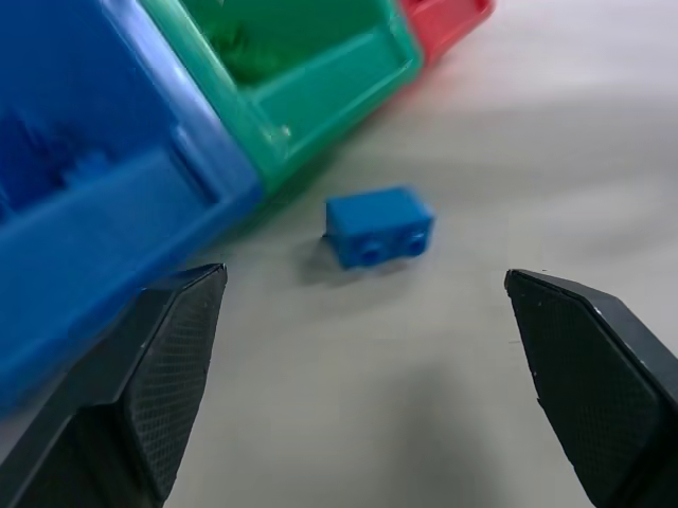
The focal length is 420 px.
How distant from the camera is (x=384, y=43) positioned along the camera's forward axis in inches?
7.63

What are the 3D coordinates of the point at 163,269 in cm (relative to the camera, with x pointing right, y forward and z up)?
(-4.6, 10.9, -0.4)

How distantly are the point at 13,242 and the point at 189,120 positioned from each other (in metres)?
0.053

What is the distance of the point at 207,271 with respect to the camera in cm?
9.2

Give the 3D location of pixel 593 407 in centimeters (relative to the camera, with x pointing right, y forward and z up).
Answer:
(4.3, 6.9, -2.6)

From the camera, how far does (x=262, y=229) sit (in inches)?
6.22

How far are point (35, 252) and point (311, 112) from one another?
10.1 centimetres

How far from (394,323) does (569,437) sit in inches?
2.28

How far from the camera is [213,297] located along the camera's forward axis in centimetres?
9.3

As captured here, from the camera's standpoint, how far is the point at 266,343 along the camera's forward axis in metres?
0.119

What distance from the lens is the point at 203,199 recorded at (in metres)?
0.118

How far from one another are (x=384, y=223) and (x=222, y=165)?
0.053 metres

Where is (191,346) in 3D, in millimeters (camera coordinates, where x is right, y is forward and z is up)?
(-27, 77, -17)

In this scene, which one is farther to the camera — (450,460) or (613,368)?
(450,460)

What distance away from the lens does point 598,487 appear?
0.067 meters

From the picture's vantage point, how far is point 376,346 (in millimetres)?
118

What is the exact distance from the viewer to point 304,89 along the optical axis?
0.155m

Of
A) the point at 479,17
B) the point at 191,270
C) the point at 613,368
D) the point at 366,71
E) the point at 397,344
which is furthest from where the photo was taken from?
the point at 479,17

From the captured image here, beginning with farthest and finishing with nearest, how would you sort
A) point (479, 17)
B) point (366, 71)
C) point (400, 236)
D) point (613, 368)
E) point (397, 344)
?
1. point (479, 17)
2. point (366, 71)
3. point (400, 236)
4. point (397, 344)
5. point (613, 368)

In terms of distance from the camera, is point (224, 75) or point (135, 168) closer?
point (135, 168)

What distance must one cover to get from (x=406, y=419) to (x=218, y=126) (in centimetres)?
9.6

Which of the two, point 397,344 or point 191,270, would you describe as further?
point 397,344

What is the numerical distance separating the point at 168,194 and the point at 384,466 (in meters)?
0.087
